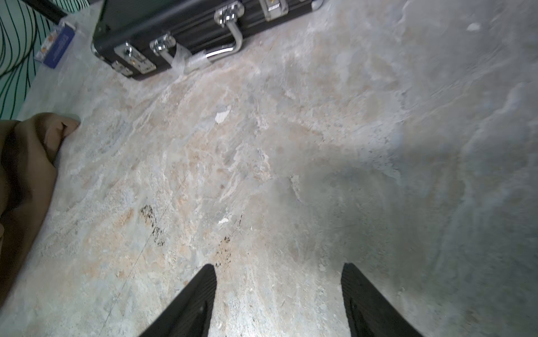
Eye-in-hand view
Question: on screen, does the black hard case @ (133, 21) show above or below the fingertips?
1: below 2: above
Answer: 2: above

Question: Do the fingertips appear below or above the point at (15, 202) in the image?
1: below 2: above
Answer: 1: below

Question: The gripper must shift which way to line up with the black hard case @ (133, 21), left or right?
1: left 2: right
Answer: 1: left

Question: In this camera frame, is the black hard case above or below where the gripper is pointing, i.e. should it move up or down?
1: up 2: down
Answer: 1: up

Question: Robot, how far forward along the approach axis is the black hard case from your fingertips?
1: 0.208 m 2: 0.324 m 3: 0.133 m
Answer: 1: 0.208 m

